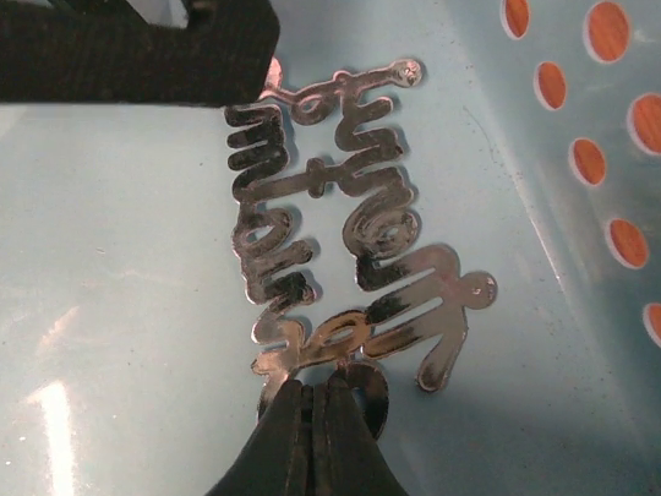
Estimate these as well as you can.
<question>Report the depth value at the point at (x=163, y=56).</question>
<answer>5.9 centimeters.</answer>
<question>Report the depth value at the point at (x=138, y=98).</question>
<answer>5.8 centimeters.</answer>
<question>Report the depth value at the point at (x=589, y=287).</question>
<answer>9.0 centimeters.</answer>
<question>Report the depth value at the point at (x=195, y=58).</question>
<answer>6.3 centimeters.</answer>
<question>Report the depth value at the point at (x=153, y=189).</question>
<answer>10.1 centimeters.</answer>
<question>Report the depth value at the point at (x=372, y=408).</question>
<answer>9.3 centimeters.</answer>
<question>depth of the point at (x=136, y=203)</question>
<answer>10.1 centimeters.</answer>
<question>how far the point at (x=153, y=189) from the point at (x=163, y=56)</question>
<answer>4.7 centimeters.</answer>
